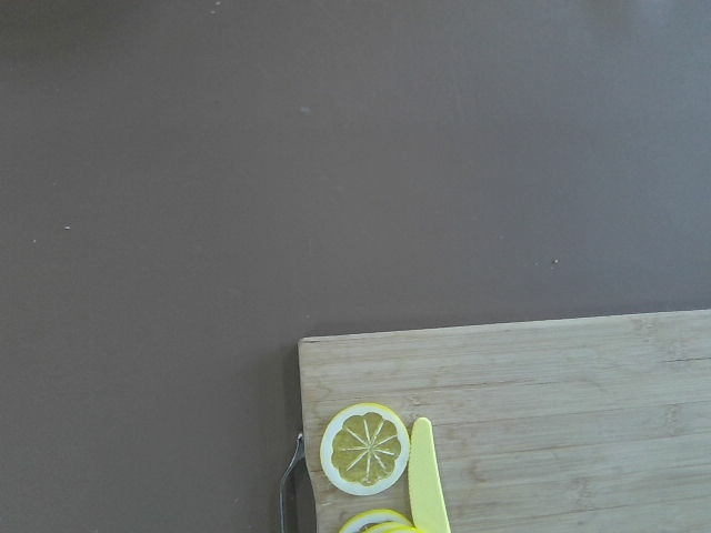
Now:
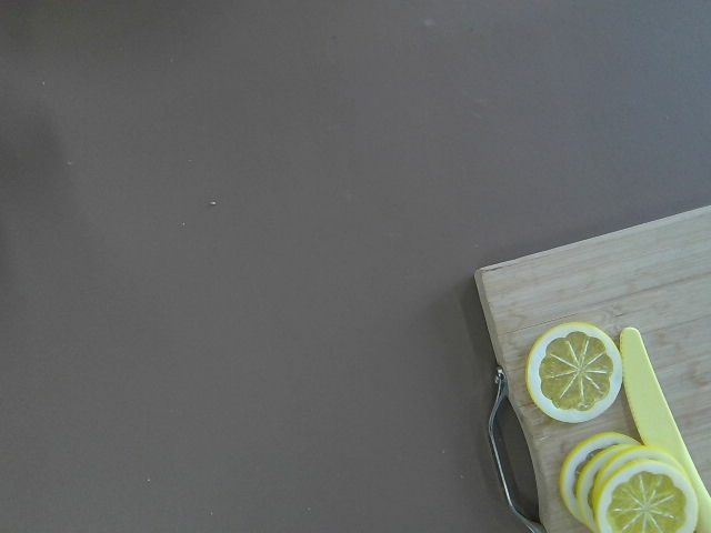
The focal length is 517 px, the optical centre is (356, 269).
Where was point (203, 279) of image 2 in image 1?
[42, 297]
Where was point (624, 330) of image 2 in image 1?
[418, 419]
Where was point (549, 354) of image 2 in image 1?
[345, 428]
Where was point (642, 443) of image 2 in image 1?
[413, 525]
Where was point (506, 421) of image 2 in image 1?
[301, 481]
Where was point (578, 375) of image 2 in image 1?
[367, 452]
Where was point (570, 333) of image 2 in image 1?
[368, 413]
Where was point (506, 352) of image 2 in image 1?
[307, 419]
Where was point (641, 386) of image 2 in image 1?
[422, 473]
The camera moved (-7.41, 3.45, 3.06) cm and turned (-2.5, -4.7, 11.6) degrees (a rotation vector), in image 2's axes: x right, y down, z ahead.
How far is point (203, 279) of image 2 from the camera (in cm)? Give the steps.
Match in image 1: (42, 297)
Lens distortion: small
Without the rotation = (42, 297) rotated by (2.5, 4.7, -11.6) degrees = (107, 329)
Shift in x = 107 - 203 = -96 px
Pixels from centre = 107 - 356 = -249 px
Depth = (focal length * move right - pixels from centre * move ahead) / shift = (517 * (-7.41) - (-249) * 3.06) / (-96) = (-3830.97 - (-761.94)) / (-96) = -3069.03 / (-96) = 32.0 cm
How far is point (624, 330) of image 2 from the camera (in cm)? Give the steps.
Match in image 1: (418, 419)
Lens distortion: small
Without the rotation = (418, 419) rotated by (2.5, 4.7, -11.6) degrees = (487, 377)
Shift in x = 487 - 624 = -137 px
Pixels from centre = 487 - 356 = 131 px
Depth = (focal length * move right - pixels from centre * move ahead) / shift = (517 * (-7.41) - 131 * 3.06) / (-137) = (-3830.97 - 400.86) / (-137) = -4231.83 / (-137) = 30.9 cm
